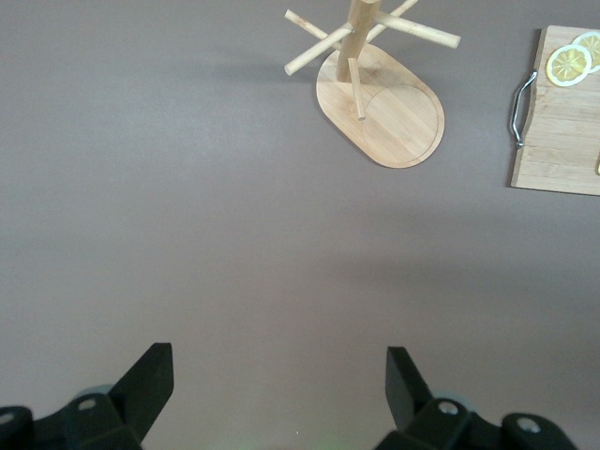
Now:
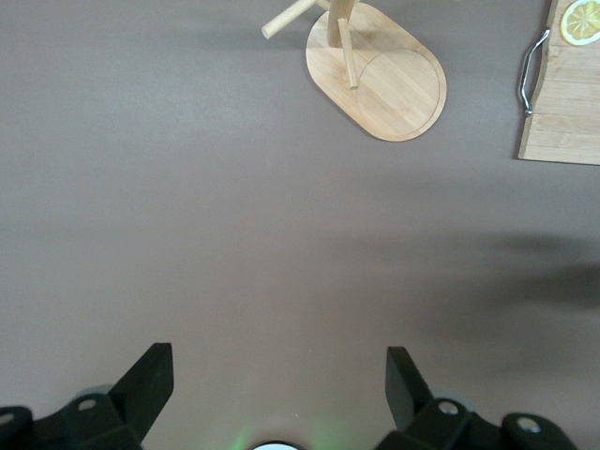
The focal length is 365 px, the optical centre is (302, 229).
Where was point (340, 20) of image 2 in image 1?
[350, 59]
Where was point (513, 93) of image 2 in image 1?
[505, 127]
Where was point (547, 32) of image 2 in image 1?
[534, 74]
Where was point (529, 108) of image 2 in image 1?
[520, 140]
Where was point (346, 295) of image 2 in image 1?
[348, 313]
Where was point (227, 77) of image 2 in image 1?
[243, 105]
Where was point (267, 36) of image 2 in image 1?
[289, 73]
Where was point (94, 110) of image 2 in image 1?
[117, 132]
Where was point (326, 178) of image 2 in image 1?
[332, 201]
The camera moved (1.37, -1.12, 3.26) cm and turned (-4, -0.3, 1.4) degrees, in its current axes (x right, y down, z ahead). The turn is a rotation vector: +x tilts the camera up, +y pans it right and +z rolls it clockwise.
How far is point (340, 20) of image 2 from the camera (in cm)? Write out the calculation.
Match in image 1: (350, 59)
Lens distortion: small
Without the rotation = (350, 59) rotated by (4, 0.3, -1.4) degrees = (349, 26)
Shift in x = 349 - 340 = 9 px, too small to triangulate
Depth ~ 38.9 cm
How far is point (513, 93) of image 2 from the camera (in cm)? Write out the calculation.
Match in image 1: (505, 127)
Lens distortion: small
Without the rotation = (505, 127) rotated by (4, 0.3, -1.4) degrees = (509, 93)
Shift in x = 509 - 513 = -4 px, too small to triangulate
Depth ~ 52.9 cm
